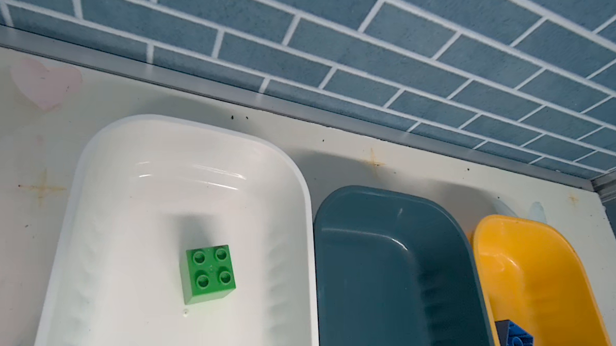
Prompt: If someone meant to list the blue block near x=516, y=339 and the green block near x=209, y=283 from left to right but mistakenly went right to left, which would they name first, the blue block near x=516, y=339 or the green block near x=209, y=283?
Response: the blue block

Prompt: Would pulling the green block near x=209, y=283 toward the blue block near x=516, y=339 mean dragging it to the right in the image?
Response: yes

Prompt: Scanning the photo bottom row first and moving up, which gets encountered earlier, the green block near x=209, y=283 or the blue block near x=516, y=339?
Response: the blue block

